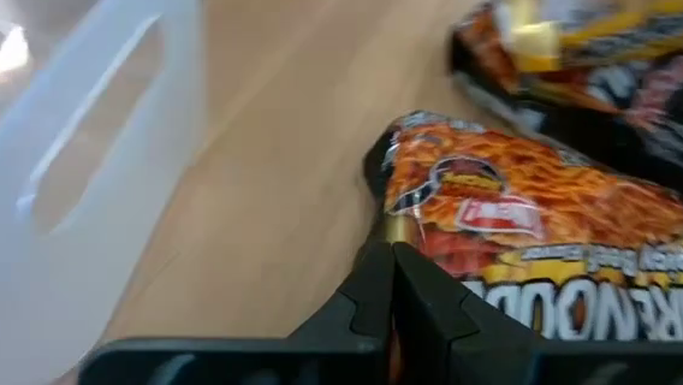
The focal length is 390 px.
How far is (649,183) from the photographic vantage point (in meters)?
0.134

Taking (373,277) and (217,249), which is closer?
(373,277)

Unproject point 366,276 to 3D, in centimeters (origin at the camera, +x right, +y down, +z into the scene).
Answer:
(0.5, 1.8, 8.2)

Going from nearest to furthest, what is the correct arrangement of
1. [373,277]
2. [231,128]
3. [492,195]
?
[373,277]
[492,195]
[231,128]

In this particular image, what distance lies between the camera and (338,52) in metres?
0.188

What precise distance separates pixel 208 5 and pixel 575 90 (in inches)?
6.74

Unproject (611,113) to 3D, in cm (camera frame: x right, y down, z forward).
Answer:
(11.3, -3.3, 15.6)

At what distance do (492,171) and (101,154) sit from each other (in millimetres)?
138

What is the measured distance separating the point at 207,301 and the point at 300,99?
3.58 inches

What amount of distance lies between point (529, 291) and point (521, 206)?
0.026 m

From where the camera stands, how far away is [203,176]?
5.82 inches

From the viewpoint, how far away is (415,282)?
79 mm

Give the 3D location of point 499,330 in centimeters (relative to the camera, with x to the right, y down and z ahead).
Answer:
(2.5, 2.2, 6.0)

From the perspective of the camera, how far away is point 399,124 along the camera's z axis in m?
0.139

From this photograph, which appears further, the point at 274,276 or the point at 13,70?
the point at 13,70

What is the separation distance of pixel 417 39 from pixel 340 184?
0.097m

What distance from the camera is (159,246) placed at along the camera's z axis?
0.134 metres

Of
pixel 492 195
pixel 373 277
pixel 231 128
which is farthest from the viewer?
pixel 231 128

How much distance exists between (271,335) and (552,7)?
0.150m

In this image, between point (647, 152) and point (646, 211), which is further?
point (647, 152)

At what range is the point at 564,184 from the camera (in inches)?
4.84

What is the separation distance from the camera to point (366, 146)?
164 mm

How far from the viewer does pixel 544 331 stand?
102 mm
